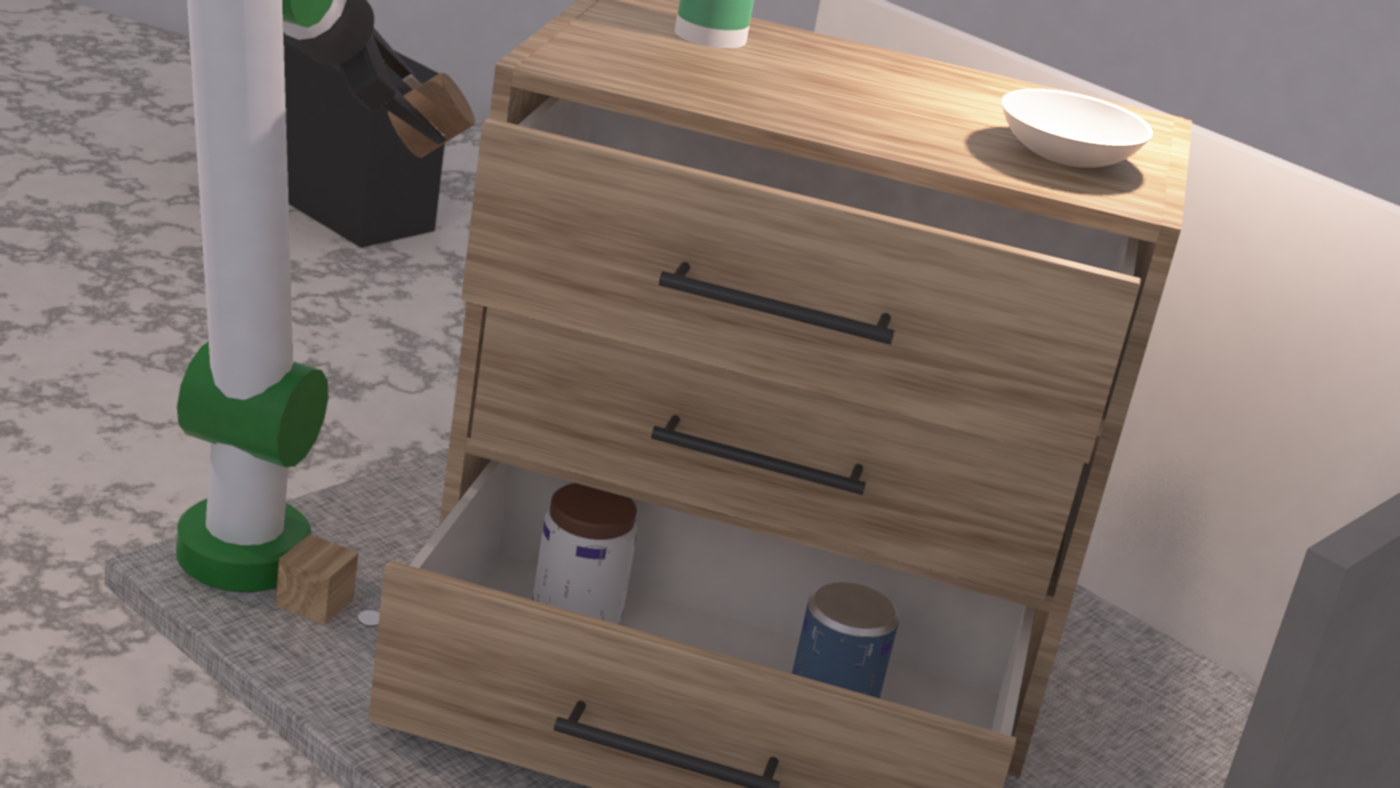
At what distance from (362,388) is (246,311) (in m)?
2.195

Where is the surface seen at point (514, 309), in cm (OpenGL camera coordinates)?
(-13.8, 6.3, -148.4)

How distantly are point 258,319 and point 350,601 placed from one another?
0.272 meters

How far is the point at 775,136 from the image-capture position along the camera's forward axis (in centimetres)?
146.6

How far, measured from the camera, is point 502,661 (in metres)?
1.485

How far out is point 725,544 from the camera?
5.635 feet

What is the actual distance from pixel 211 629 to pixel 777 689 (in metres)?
0.499

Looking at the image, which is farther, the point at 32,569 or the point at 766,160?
the point at 32,569

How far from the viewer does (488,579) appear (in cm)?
174.0

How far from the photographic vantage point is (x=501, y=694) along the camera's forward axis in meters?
1.498

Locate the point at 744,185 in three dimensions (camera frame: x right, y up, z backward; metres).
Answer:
(0.031, 0.146, -1.402)

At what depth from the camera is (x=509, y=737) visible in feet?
4.962

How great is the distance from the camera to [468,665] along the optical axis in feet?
4.903

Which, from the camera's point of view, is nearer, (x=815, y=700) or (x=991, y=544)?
(x=815, y=700)

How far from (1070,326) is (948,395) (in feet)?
0.335

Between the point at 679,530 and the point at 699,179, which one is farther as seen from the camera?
the point at 679,530

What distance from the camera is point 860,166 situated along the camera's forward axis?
145.9cm
